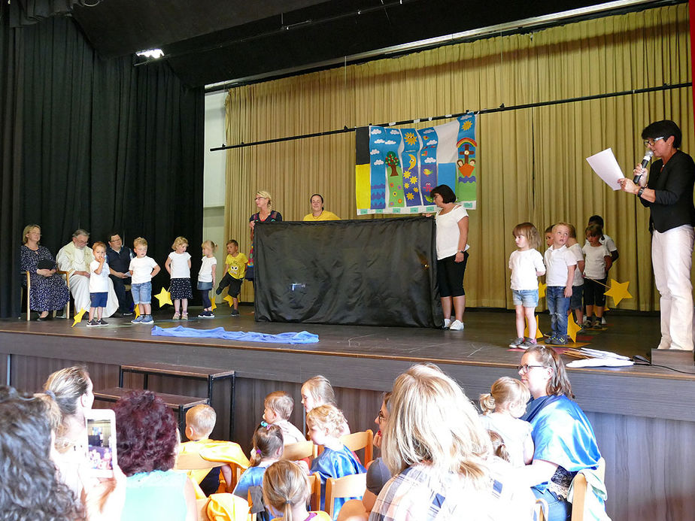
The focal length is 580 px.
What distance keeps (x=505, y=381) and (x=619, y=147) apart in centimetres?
686

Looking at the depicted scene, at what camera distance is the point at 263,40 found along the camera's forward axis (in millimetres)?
8469

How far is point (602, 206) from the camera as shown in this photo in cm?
821

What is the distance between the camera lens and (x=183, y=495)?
5.37ft

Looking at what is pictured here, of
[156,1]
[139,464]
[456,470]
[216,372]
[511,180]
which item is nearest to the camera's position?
[456,470]

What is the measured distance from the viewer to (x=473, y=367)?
343 cm

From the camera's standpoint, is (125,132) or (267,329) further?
(125,132)

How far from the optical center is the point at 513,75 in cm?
884

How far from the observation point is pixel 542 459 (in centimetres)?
232

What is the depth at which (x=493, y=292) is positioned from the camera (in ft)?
29.3

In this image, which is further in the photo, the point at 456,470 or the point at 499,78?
the point at 499,78

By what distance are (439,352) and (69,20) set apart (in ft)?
24.6

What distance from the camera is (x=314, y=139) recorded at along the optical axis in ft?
34.4

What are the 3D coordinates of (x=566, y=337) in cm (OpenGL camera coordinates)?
(170, -60, -447)

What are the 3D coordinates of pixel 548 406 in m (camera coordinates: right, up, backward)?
(0.85, -0.62, -2.45)

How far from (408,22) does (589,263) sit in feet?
12.3

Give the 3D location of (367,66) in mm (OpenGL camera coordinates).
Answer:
(344, 3351, -9984)

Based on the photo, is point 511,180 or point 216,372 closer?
point 216,372

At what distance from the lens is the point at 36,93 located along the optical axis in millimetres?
7750

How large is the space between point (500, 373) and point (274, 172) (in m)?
8.20

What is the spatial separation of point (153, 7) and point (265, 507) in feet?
23.4

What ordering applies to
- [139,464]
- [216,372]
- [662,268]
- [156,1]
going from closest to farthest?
[139,464]
[662,268]
[216,372]
[156,1]

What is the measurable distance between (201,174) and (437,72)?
4484mm
